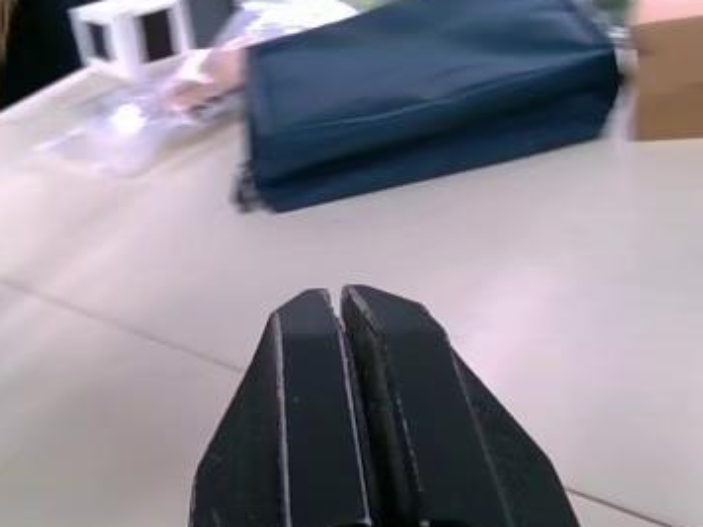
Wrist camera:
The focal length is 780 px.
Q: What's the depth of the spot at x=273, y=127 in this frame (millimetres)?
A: 441
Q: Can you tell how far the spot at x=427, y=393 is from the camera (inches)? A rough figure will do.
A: 3
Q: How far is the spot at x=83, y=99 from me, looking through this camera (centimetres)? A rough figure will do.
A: 70
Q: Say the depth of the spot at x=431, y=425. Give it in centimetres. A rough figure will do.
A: 7
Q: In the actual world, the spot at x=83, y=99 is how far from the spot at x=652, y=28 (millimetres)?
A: 501
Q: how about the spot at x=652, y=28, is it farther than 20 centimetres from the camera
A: Yes
